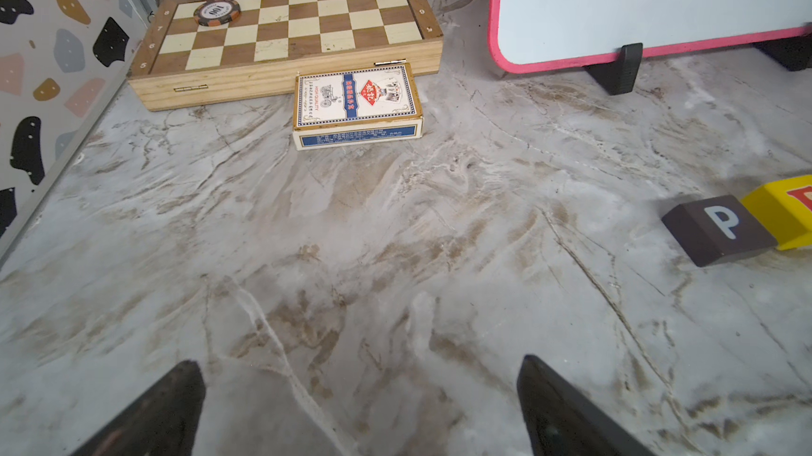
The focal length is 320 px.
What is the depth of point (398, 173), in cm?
20.9
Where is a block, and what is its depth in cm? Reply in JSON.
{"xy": [719, 234], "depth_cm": 15.8}
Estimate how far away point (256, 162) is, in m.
0.223
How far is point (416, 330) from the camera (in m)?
0.157
